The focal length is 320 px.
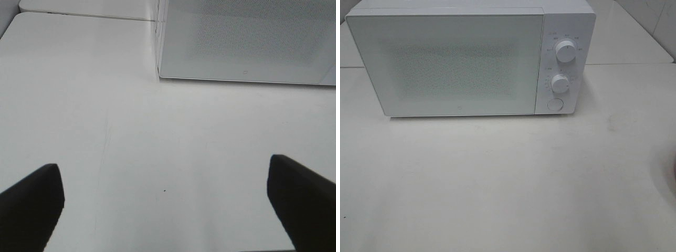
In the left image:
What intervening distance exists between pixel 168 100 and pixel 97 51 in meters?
0.148

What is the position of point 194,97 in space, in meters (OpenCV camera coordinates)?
(0.036, -0.036, 0.431)

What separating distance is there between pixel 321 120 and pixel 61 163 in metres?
0.326

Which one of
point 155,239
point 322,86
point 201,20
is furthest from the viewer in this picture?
point 322,86

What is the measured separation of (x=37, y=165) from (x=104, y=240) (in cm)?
11.5

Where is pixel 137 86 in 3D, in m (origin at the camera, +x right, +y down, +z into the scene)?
(-0.041, -0.052, 0.442)

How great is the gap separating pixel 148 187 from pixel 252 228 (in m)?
0.109

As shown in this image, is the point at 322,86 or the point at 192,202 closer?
the point at 192,202

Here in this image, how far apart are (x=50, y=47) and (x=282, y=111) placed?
35.2 centimetres

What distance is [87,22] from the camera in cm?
54.7

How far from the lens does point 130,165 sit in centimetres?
35.2

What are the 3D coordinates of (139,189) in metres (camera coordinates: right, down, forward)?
(-0.029, 0.067, 0.332)

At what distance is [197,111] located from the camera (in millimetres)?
411

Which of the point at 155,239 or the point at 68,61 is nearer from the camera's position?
the point at 155,239

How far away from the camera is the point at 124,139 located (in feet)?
1.236

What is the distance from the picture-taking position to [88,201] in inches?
12.58

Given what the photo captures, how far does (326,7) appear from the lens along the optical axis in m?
0.367

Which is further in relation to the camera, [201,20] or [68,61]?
[68,61]

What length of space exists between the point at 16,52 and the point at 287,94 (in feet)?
1.300

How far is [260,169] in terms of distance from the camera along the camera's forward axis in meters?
0.358

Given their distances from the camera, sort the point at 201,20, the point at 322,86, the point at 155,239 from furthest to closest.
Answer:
the point at 322,86
the point at 201,20
the point at 155,239

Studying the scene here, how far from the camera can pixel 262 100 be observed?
0.437 m

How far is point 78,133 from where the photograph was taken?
0.378 meters
